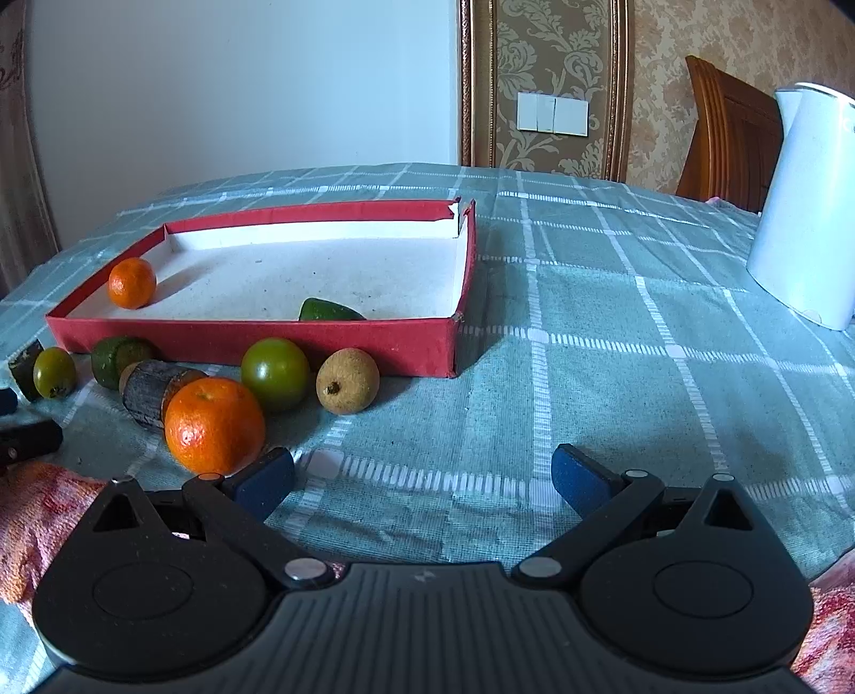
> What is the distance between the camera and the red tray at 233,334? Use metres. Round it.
0.19 m
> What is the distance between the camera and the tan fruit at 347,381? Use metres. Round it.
0.17 m
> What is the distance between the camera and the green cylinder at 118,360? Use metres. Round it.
0.18 m
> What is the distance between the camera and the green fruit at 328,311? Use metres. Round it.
0.19 m
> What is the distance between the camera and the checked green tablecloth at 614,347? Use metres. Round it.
0.22 m
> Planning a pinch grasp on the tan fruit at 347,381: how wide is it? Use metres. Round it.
0.03 m
